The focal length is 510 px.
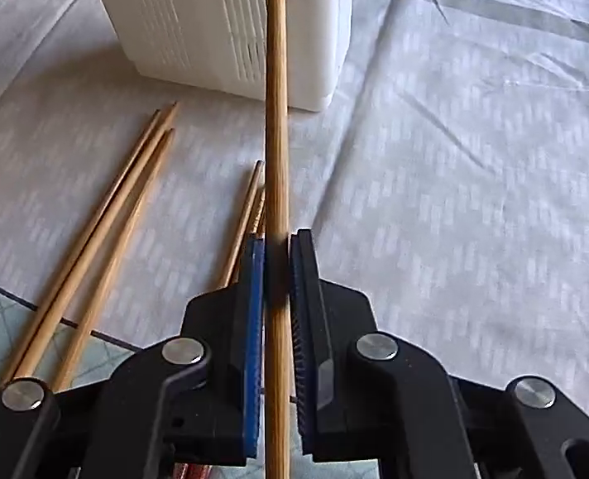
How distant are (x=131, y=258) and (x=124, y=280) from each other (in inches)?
0.49

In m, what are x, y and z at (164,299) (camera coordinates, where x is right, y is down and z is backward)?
(-0.065, 0.032, -0.253)

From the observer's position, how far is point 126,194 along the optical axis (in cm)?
27.3

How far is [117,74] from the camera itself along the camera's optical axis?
0.312m

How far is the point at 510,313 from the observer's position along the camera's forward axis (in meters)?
0.241

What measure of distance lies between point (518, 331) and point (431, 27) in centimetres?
20.6

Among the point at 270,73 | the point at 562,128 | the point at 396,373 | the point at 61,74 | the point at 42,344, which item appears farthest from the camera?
the point at 61,74

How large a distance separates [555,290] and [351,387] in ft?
0.692

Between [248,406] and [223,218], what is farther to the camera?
[223,218]

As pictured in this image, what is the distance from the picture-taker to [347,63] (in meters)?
0.305

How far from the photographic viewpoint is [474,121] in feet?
0.938

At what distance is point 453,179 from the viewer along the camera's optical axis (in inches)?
10.68

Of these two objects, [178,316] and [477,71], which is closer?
[178,316]

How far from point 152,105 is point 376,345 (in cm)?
26.3

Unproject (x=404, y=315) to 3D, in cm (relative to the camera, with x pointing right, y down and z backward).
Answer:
(5.3, 3.8, -24.4)

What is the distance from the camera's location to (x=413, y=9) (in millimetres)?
321

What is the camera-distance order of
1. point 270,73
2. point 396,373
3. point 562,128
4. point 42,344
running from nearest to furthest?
point 396,373, point 270,73, point 42,344, point 562,128

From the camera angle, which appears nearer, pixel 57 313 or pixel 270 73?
pixel 270 73

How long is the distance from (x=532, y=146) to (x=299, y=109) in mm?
143

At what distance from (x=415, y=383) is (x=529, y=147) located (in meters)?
0.249

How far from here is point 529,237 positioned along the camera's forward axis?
25.6 centimetres

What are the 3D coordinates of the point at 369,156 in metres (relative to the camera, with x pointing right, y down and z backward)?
(0.042, -0.045, -0.278)

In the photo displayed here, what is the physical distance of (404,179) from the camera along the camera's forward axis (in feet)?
0.894
